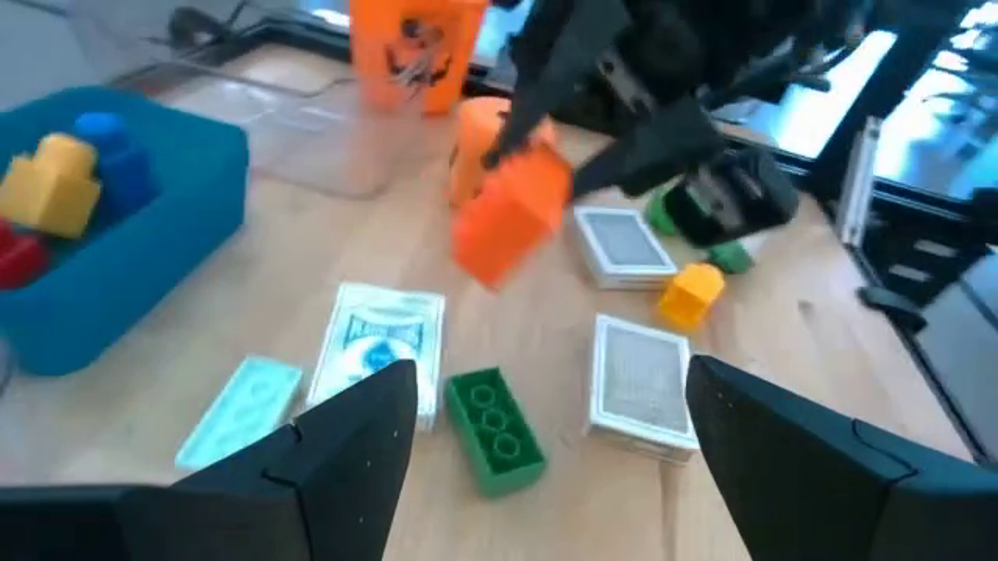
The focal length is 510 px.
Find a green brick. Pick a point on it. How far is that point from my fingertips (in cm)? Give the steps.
Where the fingertips would meet: pixel (549, 374), depth: about 11.0 cm
Green brick: pixel (504, 452), depth: about 26.2 cm
Ahead = object depth - fingertip depth = 26.2 - 11.0 = 15.2 cm
Right of the fingertips: about -0.9 cm
Down from the fingertips: about 6.7 cm
Distance = sqrt(ahead^2 + right^2 + down^2) = sqrt(15.2^2 + (-0.9)^2 + 6.7^2) = 16.6 cm
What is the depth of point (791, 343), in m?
0.399
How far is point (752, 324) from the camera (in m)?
0.407
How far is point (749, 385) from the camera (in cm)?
8.7
